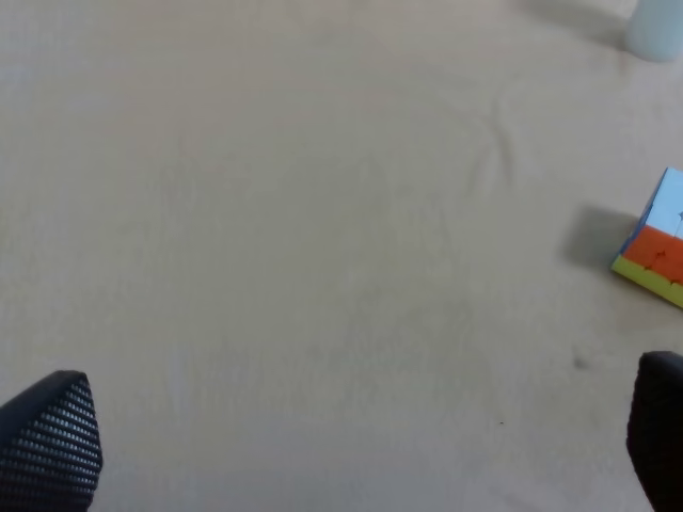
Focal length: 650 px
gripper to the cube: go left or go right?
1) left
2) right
2
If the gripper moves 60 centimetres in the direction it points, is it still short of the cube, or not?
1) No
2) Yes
1
